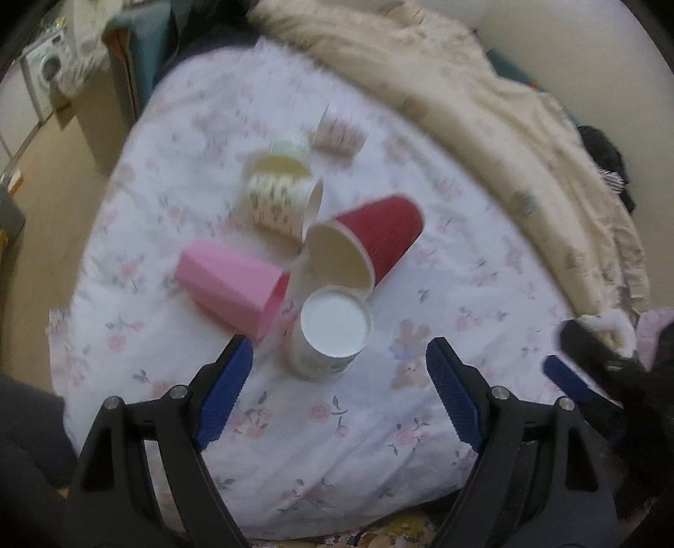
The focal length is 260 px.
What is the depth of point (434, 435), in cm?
21.7
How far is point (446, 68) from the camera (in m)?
0.608
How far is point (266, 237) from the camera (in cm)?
28.1
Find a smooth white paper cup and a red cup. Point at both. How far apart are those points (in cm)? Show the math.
Smooth white paper cup: pixel (331, 331), depth ≈ 17.7 cm
Red cup: pixel (357, 248), depth ≈ 21.2 cm
Offset in the image plane ≈ 6.4 cm
Depth offset = 21.2 − 17.7 = 3.5 cm
Total distance = √(offset in the image plane² + depth offset²) = √(6.4² + 3.5²) = 7.3 cm
